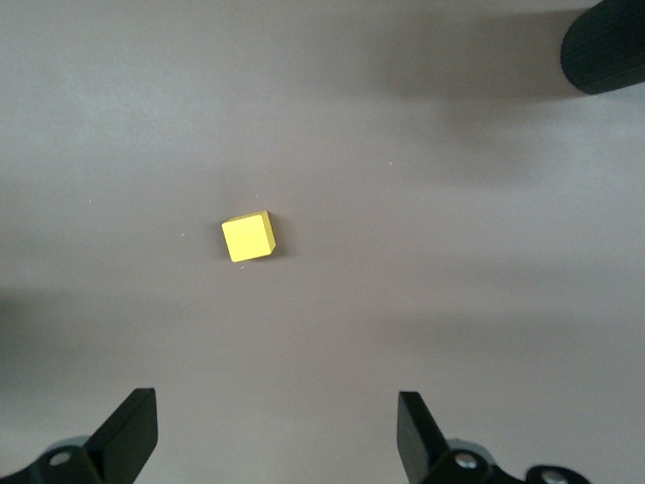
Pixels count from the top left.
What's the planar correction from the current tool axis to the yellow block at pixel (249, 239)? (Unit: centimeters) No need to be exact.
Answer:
Move the gripper 6 centimeters left and 4 centimeters up.
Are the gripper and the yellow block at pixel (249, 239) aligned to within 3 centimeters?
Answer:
No
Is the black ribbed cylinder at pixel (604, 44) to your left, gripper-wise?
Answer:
No
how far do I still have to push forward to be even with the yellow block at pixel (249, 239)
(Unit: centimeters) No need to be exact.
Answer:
Around 34 centimeters forward.
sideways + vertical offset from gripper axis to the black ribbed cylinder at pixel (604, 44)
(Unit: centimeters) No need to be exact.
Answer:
Shift 29 centimeters right and 23 centimeters up.
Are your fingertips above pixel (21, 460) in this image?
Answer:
Yes.
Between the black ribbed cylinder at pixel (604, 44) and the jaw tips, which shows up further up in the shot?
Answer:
The black ribbed cylinder at pixel (604, 44) is further up in the shot.
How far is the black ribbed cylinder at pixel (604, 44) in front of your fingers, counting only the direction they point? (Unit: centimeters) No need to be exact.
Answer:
Still 25 centimeters.
